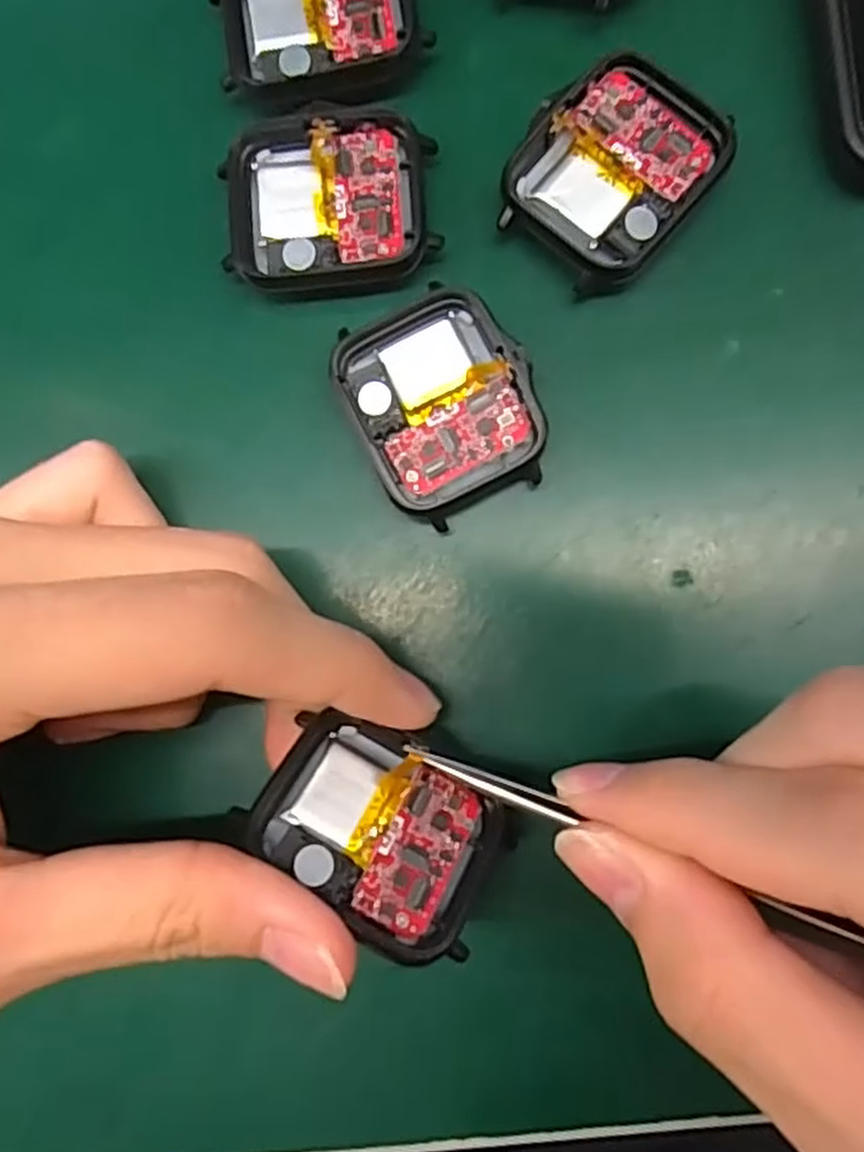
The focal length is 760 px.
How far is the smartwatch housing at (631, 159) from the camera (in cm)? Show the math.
Edges: (728, 117), (580, 296)
Actual size ≈ 5.1 cm
Apparent size = √((728 − 580)² + (296 − 117)²) = 232 px
Depth = focal length × actual size / apparent size = 760 × 5.1 / 232 = 16.7 cm
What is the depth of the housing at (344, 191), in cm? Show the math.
Edges: (228, 240), (443, 240)
Actual size ≈ 4.8 cm
Apparent size = 443 − 228 = 215 px
Depth = focal length × actual size / apparent size = 760 × 4.8 / 215 = 17.0 cm
